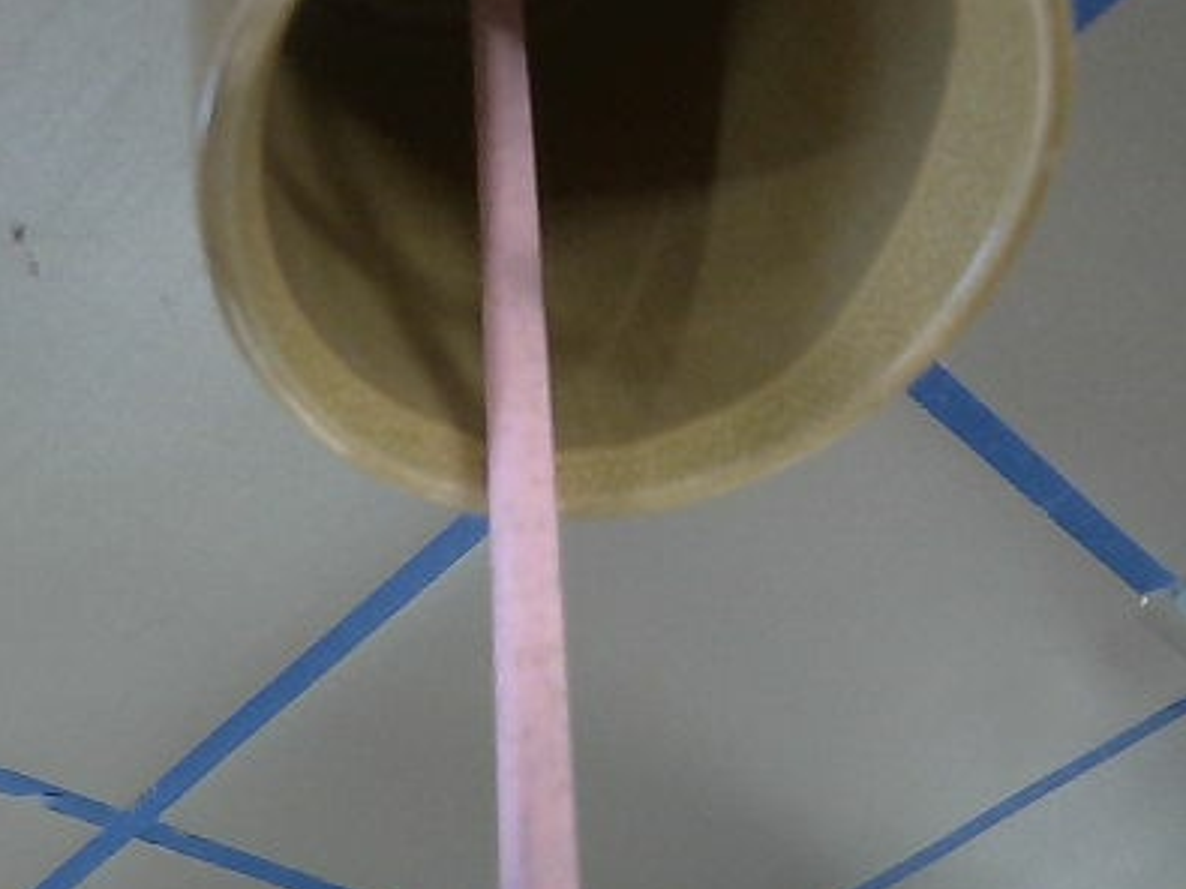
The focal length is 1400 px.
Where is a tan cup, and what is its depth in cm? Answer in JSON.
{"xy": [800, 4], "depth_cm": 16.9}
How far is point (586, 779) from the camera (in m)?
0.423
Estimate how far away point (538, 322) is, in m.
0.152
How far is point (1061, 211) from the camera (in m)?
0.299
